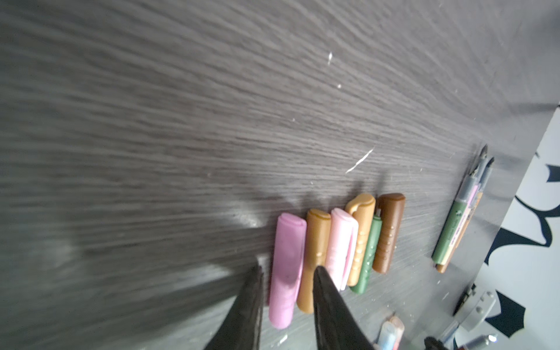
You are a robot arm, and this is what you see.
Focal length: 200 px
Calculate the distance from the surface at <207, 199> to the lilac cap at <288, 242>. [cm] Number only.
4.0
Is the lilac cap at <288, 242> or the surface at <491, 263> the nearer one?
lilac cap at <288, 242>
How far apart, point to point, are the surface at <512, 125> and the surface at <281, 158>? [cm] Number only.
39.6
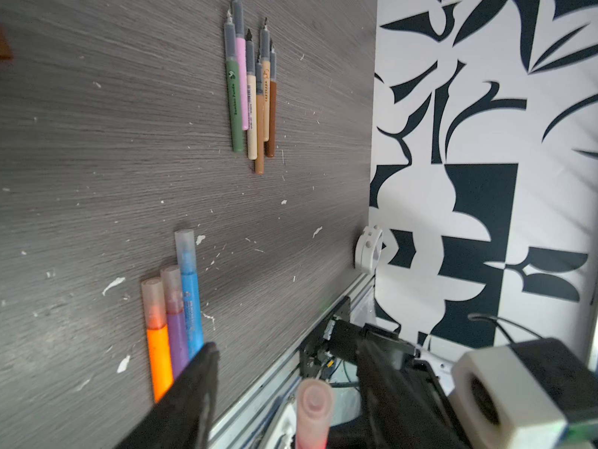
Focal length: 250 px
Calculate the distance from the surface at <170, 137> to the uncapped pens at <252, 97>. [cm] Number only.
10.0
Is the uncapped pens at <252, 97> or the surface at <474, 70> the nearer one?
uncapped pens at <252, 97>
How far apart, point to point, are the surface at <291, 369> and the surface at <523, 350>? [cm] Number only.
34.4
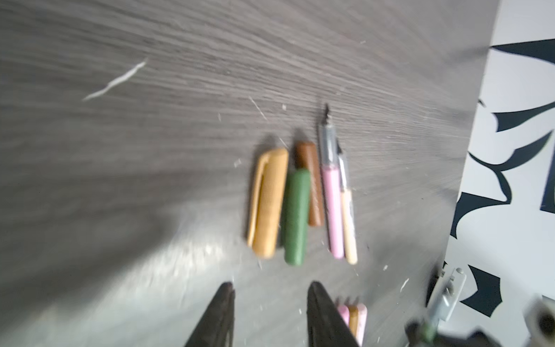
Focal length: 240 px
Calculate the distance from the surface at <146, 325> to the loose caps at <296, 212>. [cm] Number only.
9.2
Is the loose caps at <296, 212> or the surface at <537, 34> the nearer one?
loose caps at <296, 212>
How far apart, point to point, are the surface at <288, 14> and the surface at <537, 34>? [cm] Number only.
68.9
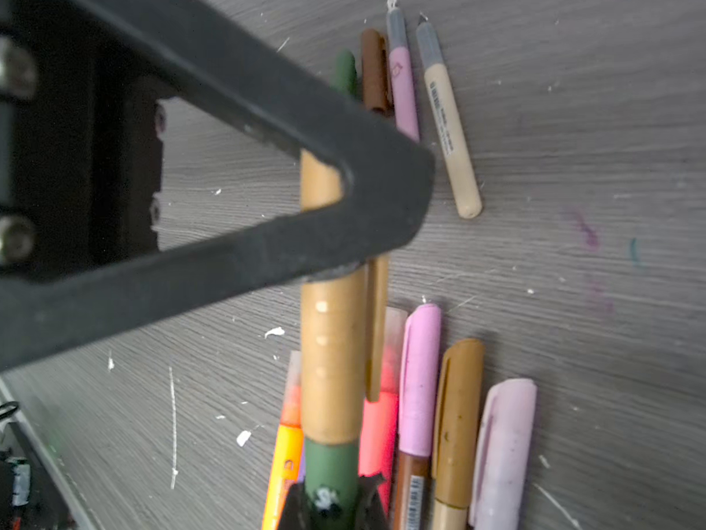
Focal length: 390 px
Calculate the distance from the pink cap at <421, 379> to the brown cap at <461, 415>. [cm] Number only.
2.1
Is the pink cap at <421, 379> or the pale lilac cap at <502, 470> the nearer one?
pale lilac cap
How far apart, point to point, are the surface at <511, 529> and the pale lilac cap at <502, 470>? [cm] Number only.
1.7
